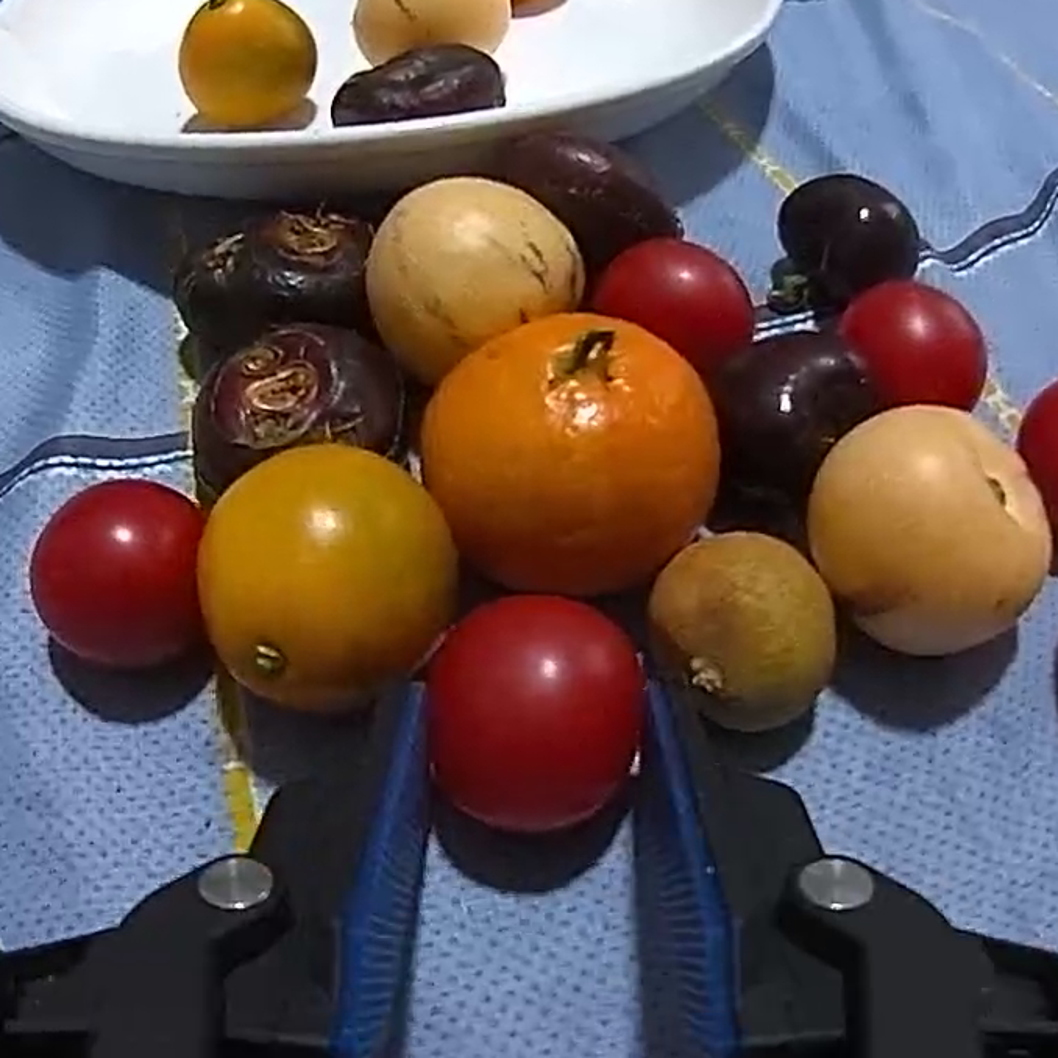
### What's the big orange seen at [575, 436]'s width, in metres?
Approximately 0.042 m.

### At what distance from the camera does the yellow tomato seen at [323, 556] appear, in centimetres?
Approximately 12.1 cm.

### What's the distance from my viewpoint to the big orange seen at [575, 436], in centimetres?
Approximately 13.2 cm.

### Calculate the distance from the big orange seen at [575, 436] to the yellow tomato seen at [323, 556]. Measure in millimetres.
Approximately 38 mm.

